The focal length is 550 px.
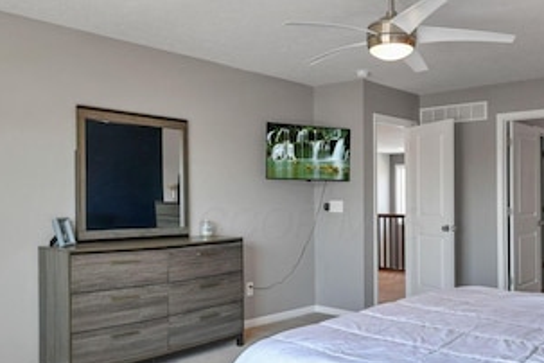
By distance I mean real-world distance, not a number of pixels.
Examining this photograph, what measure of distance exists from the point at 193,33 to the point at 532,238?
4407 millimetres

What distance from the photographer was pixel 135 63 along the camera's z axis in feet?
14.8

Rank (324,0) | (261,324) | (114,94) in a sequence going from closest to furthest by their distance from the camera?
(324,0)
(114,94)
(261,324)

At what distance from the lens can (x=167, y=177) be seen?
4658 mm

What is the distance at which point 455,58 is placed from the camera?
186 inches

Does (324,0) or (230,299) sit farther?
(230,299)

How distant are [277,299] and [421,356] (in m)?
3.65

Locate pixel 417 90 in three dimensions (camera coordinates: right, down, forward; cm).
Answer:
(162, -99, 610)

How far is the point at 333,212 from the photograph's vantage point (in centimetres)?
577

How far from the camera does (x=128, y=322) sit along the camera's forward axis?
3.80 m

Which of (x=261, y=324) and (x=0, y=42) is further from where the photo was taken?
(x=261, y=324)

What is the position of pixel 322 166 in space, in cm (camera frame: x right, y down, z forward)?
(52, -14, 554)

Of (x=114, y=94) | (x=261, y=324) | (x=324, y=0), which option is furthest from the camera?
(x=261, y=324)

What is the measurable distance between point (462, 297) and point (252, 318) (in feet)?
8.69

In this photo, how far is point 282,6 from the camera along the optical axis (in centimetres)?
360

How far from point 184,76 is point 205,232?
1341 millimetres

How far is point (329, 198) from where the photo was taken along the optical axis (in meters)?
5.80

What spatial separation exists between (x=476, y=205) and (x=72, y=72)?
416 cm

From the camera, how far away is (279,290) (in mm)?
5496

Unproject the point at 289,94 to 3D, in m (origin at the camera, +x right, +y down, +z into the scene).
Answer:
(0.20, -0.87, 5.72)

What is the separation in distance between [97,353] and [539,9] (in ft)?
12.0

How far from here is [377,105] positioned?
5.74m

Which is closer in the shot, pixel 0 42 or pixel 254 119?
pixel 0 42
